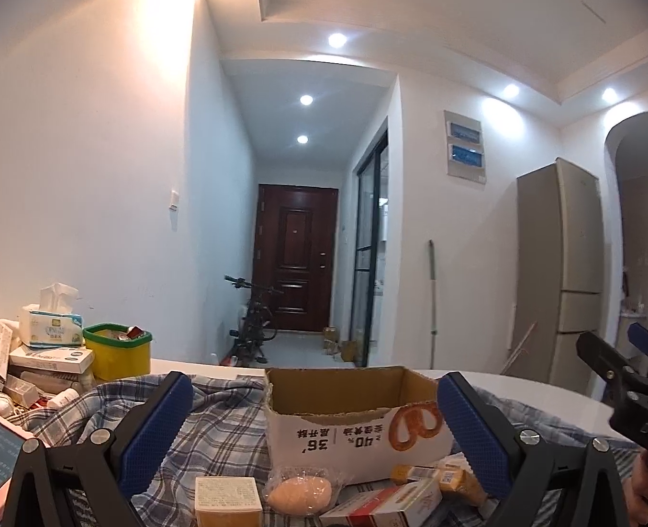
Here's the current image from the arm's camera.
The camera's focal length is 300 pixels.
direct distance the open cardboard box seen at x=354, y=415–the wrapped bun seen at x=299, y=491 = 0.09 metres
the yellow-and-white carton seen at x=229, y=508 camera depth = 0.15 metres
nearer of the wrapped bun seen at x=299, y=491 and the red-and-white pack seen at x=383, y=506 = the red-and-white pack
3D dist the yellow-and-white carton seen at x=229, y=508 to the red-and-white pack seen at x=383, y=506 = 0.11 metres
viewer distance to the open cardboard box seen at x=354, y=415 = 0.25 metres
the point at x=252, y=125 depth from viewpoint = 2.88 metres
est. distance the point at x=252, y=125 to the point at x=235, y=293 = 1.87 metres
estimated depth of the point at x=362, y=292 = 2.99 metres
